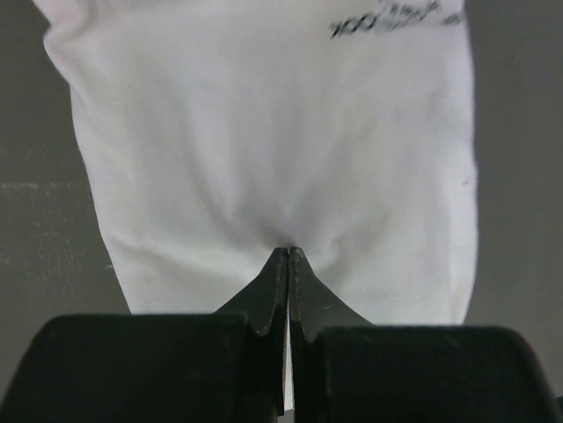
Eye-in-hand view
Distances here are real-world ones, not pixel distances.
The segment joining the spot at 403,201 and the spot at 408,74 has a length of 5.5 cm.
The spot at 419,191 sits 15.6 cm from the camera.
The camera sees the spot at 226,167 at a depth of 14.3 cm.
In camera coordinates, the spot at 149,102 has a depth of 13.3 cm.
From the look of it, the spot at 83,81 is 12.7 cm from the camera.
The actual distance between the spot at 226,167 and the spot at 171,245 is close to 4.3 cm.
